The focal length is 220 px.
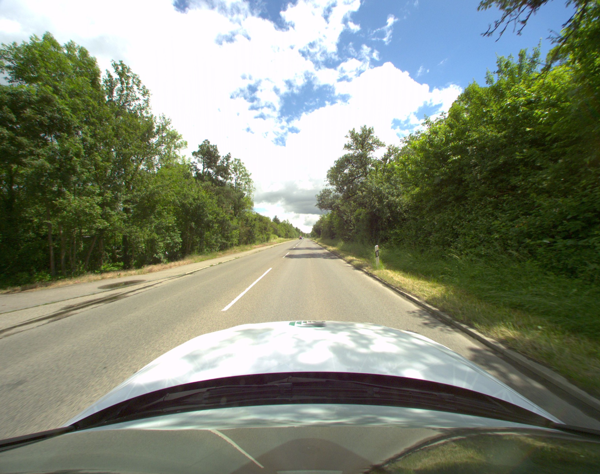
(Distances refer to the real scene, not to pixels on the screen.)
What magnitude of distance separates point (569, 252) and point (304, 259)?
1190 centimetres

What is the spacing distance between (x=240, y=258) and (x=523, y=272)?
17292 millimetres

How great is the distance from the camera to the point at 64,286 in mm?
8524

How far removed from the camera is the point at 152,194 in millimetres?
12784

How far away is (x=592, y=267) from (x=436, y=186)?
285 inches

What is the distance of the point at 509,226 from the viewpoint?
723 centimetres

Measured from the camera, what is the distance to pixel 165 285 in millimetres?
8448

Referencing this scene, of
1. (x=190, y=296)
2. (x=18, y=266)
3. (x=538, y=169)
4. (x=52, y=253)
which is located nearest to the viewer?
(x=190, y=296)

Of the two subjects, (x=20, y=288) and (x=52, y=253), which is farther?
(x=52, y=253)

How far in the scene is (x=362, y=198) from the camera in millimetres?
18363

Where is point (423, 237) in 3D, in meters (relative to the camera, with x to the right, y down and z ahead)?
(6.24, 0.08, 11.78)

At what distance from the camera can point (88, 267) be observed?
47.0 feet

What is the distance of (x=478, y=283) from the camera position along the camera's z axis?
5815 mm

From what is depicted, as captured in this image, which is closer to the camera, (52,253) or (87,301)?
(87,301)

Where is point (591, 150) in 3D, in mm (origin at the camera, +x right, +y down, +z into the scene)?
(7786, -2286, 6079)

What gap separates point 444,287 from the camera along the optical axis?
643cm

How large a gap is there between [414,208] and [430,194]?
3999 millimetres

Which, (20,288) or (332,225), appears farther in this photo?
(332,225)

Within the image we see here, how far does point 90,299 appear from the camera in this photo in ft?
22.5

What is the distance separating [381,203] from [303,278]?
435 inches

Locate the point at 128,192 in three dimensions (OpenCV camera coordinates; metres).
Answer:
(-9.73, -2.37, 12.40)

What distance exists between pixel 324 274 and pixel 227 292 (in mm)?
4008

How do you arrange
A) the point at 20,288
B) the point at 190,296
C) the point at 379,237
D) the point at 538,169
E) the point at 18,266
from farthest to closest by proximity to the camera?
the point at 379,237 → the point at 18,266 → the point at 20,288 → the point at 538,169 → the point at 190,296
